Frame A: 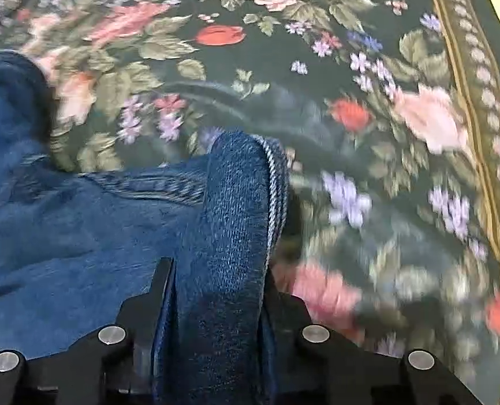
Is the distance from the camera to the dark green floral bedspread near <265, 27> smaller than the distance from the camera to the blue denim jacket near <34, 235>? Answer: nope
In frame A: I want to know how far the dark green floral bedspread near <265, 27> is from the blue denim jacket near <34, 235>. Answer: roughly 7.2 inches
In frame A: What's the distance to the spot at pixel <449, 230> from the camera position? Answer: roughly 5.8 inches
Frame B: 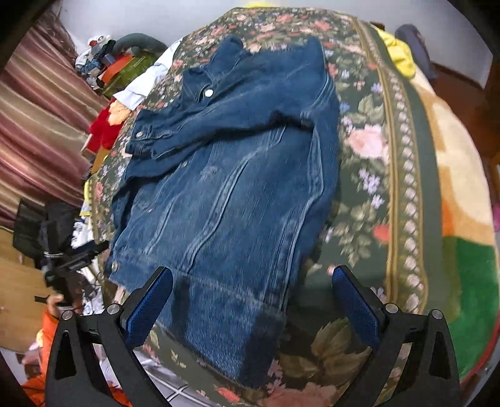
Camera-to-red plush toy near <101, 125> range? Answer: roughly 20.9 inches
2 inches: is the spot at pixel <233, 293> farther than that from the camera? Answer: yep
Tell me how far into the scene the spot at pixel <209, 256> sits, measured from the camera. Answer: roughly 5.1 inches
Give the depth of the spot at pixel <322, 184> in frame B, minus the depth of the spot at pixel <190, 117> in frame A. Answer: -1.1 inches
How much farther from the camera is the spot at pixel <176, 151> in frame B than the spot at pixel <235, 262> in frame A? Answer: 9.0 inches
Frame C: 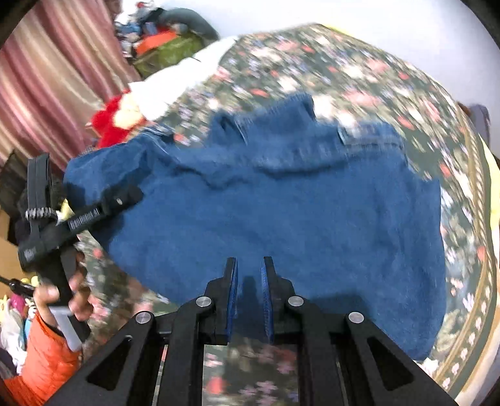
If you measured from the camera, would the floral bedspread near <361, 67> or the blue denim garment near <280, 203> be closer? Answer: the blue denim garment
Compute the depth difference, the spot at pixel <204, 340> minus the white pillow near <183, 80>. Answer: roughly -17.2 inches
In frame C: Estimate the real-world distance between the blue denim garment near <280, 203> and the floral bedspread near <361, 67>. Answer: roughly 18.8 inches
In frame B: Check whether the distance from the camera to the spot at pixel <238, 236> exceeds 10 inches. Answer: nope
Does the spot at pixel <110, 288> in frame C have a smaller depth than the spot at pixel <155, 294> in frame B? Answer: nope
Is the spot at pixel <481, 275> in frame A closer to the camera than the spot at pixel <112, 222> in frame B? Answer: yep
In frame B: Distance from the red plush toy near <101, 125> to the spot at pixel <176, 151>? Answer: roughly 21.4 inches
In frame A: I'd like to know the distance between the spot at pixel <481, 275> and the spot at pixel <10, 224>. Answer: roughly 9.3 inches
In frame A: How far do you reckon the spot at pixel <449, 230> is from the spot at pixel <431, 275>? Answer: roughly 1.1 inches
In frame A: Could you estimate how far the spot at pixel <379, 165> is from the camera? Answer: roughly 6.3 inches
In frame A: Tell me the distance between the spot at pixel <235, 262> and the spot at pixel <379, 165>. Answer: roughly 3.7 inches
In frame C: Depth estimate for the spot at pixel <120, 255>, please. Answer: roughly 6.5 inches
